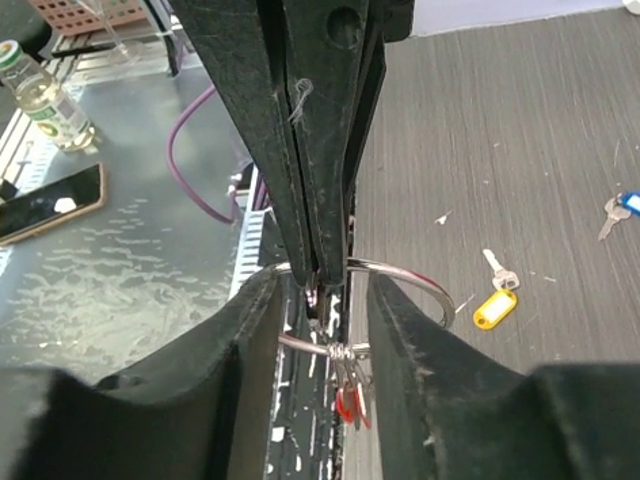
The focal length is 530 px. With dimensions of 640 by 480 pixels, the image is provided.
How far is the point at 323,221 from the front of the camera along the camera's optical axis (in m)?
0.147

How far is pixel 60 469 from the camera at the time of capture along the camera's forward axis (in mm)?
35

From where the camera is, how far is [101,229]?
0.704 meters

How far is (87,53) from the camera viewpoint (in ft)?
3.121

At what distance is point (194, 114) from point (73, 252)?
259 mm

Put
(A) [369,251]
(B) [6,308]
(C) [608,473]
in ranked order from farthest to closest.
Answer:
(B) [6,308]
(A) [369,251]
(C) [608,473]

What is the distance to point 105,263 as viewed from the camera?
67.1 cm

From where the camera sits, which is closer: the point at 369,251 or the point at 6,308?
the point at 369,251

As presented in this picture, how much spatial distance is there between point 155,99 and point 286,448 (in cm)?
57.5

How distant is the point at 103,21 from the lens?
881 mm

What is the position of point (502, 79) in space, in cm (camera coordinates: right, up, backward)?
(23.6, 20.8, -67.4)

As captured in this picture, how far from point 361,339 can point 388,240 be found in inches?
4.65

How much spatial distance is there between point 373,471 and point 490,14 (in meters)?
0.649

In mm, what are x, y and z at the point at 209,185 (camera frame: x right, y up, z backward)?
(-145, 72, -700)

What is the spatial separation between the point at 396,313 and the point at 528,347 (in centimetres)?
43.1

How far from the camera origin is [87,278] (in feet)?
2.182

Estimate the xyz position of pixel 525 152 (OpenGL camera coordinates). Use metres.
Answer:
(0.237, 0.101, -0.606)

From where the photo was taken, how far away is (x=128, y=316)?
2.033 ft

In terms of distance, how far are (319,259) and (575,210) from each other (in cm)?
48.0

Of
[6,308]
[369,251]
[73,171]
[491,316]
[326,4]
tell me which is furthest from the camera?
[73,171]

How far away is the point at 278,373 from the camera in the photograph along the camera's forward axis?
0.540 metres

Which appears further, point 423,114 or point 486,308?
point 423,114

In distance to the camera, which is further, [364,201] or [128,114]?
[128,114]
